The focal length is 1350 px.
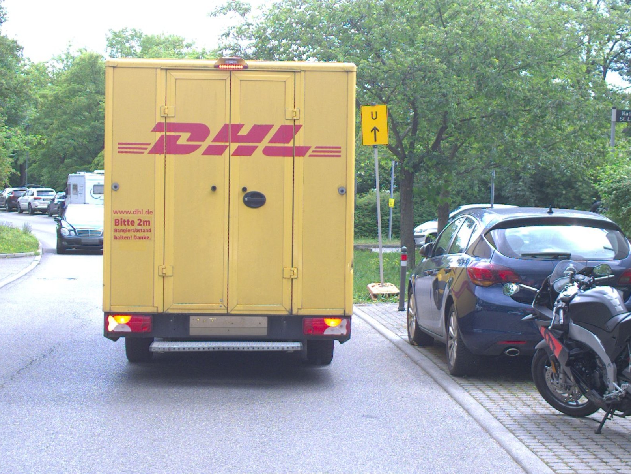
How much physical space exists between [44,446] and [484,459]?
9.04ft

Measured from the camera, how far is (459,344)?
39.4 ft

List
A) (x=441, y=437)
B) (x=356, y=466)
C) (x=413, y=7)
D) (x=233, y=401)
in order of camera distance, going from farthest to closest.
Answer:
(x=413, y=7), (x=233, y=401), (x=441, y=437), (x=356, y=466)

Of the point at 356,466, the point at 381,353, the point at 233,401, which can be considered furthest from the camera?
the point at 381,353

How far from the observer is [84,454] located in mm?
8211

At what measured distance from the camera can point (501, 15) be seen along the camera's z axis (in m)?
23.1

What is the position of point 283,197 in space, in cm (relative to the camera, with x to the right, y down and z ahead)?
(-26, -32, 1092)

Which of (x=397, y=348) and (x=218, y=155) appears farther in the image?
(x=397, y=348)

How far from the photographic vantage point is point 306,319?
11.0 meters

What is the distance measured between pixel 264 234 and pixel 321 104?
44.6 inches

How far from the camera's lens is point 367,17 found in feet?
78.4

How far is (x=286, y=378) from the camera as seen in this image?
1185 cm

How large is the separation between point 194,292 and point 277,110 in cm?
162

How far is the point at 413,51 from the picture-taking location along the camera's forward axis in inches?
912

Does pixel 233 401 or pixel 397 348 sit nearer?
pixel 233 401

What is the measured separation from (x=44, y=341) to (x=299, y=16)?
1053 cm

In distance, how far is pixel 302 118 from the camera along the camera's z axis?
1093cm

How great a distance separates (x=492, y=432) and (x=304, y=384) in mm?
2618

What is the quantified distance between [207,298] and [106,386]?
1168 millimetres

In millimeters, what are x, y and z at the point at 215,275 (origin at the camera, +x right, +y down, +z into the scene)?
(-802, 308, 10897)

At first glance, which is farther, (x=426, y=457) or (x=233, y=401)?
(x=233, y=401)

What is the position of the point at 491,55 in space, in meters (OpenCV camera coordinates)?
(3.11, -3.17, 23.87)

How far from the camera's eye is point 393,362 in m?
13.3
